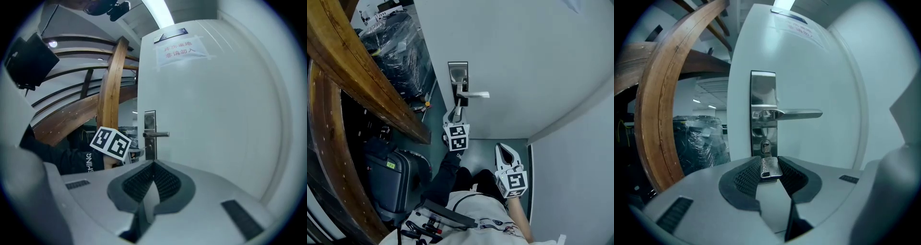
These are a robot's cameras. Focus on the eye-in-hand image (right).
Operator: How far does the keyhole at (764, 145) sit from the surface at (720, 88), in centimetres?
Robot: 316.3 cm.
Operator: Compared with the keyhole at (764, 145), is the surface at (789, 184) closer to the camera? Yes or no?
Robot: Yes.
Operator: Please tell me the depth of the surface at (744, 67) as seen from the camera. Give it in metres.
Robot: 0.165 m.
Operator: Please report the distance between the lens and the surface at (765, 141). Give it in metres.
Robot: 0.171 m.
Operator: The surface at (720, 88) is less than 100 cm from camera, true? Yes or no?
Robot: No.
